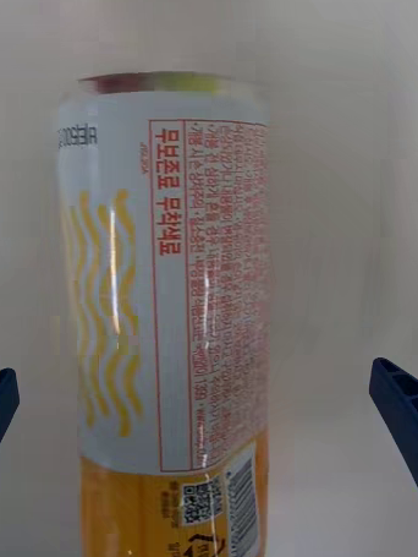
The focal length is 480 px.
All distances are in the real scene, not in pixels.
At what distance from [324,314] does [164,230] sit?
0.249 ft

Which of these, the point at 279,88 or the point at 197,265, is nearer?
the point at 197,265

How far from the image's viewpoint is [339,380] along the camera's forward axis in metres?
0.161

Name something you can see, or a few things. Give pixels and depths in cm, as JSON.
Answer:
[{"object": "tall white-orange can", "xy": [168, 361], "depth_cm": 10.5}]

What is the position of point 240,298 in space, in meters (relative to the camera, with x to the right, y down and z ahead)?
(0.007, 0.004, 0.112)

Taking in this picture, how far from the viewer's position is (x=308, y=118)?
142mm

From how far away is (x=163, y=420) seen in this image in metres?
0.108

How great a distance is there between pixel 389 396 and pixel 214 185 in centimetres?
7.7

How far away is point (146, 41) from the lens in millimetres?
138

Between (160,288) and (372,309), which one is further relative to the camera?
(372,309)

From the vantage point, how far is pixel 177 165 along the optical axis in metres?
0.097

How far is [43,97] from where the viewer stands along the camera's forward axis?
0.467 feet

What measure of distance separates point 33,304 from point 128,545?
79 millimetres

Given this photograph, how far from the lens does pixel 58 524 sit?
17.6 centimetres

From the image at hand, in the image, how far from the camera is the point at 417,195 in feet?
0.484

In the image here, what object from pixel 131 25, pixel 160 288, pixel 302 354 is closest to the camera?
pixel 160 288

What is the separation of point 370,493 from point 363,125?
0.403ft

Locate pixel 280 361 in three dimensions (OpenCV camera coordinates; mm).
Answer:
(23, 27, 160)
